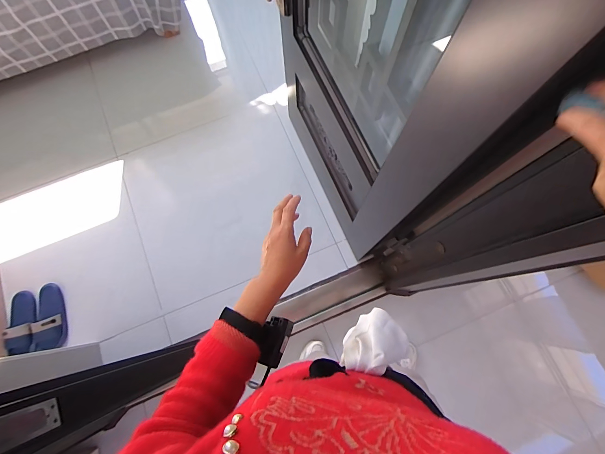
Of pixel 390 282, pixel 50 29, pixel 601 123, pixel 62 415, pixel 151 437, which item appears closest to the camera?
pixel 601 123

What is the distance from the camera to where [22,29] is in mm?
1337

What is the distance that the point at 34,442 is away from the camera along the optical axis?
1.495 ft

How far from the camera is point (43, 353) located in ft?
3.415

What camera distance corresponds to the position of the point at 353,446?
0.249 meters

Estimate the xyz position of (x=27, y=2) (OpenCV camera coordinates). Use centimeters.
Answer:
(-110.8, -90.5, 127.2)

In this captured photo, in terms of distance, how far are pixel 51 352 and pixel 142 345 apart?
11.21 inches

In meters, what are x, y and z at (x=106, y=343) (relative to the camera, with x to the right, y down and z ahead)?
(-0.774, 0.461, 1.245)

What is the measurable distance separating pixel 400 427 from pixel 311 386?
3.36 inches

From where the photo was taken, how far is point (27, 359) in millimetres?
963

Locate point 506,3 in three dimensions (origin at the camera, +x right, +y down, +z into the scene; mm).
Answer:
(515, -565, 797)

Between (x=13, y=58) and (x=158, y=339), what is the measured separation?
1.362 m

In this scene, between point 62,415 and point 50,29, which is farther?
point 50,29

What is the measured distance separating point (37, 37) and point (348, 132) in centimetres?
148.4

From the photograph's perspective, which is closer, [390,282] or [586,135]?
[586,135]

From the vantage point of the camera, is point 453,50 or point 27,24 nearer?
point 453,50

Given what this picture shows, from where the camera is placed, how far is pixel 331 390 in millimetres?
307

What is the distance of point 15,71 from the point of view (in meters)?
1.414

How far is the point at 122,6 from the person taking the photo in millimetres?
1427

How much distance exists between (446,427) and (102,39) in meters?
1.944

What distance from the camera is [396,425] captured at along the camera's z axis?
271mm

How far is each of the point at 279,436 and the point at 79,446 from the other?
463 millimetres

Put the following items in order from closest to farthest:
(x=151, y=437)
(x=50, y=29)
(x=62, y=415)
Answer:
(x=151, y=437) → (x=62, y=415) → (x=50, y=29)
